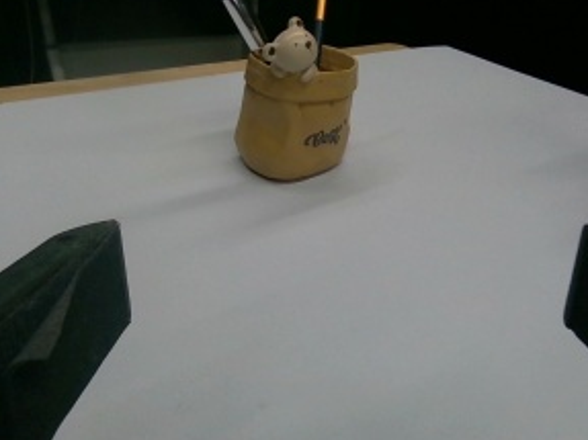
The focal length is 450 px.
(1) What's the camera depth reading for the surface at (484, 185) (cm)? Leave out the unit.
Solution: 33.7
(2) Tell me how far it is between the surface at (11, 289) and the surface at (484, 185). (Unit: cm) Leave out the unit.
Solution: 33.3
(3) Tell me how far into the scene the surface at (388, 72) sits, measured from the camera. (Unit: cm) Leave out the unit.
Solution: 55.1
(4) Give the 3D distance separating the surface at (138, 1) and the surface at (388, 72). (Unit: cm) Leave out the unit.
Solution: 137.9
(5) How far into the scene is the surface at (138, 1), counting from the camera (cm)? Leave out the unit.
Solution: 159.0
